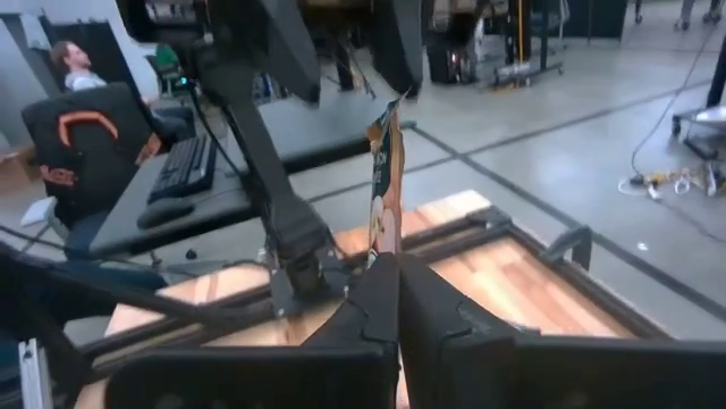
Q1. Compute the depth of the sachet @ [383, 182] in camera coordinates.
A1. The range from the camera to the sachet @ [383, 182] is 137 mm.

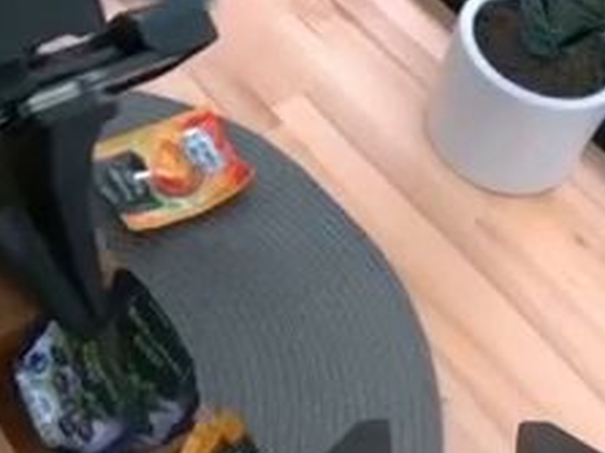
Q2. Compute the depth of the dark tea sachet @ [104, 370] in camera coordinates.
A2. The range from the camera to the dark tea sachet @ [104, 370] is 348 mm.

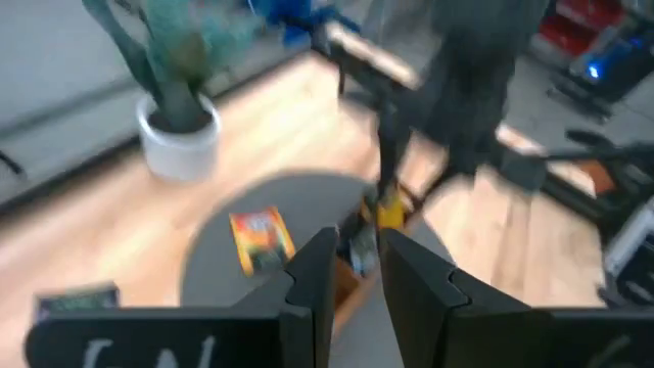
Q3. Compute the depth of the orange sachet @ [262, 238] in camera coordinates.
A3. The range from the camera to the orange sachet @ [262, 238] is 415 mm.

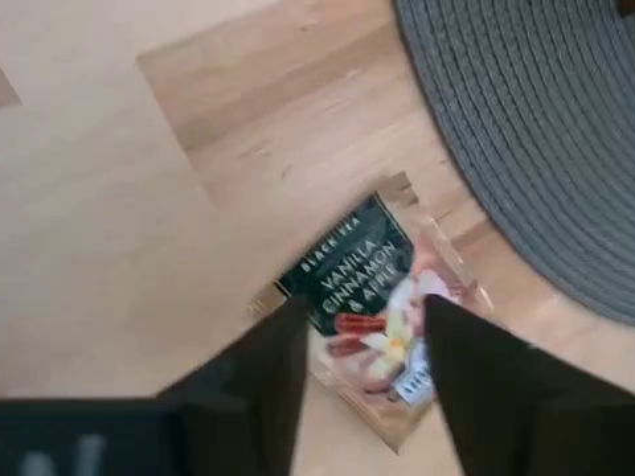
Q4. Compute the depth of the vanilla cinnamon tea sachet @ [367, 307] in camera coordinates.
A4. The range from the camera to the vanilla cinnamon tea sachet @ [367, 307] is 138 mm.

